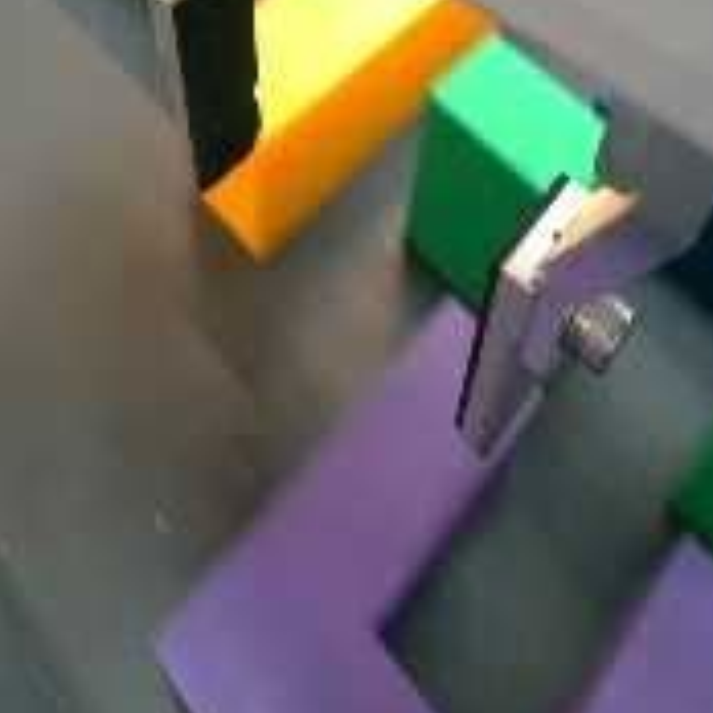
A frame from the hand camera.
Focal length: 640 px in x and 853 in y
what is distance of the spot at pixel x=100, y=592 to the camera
Around 160 millimeters
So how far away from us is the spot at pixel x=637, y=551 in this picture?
Around 180 millimeters
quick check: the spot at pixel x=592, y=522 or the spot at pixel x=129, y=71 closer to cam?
The spot at pixel x=592, y=522
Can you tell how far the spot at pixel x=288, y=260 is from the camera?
Around 212 millimeters
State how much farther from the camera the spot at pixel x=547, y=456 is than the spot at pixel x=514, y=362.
Around 57 millimeters
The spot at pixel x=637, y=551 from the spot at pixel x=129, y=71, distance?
Around 215 millimeters
